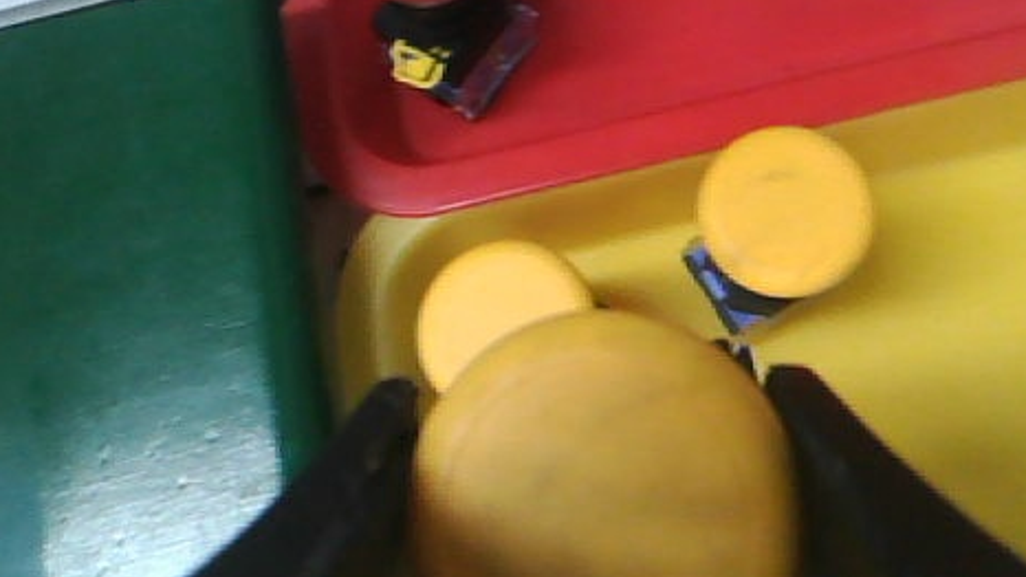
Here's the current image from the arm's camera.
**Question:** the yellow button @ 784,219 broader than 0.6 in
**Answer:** Yes

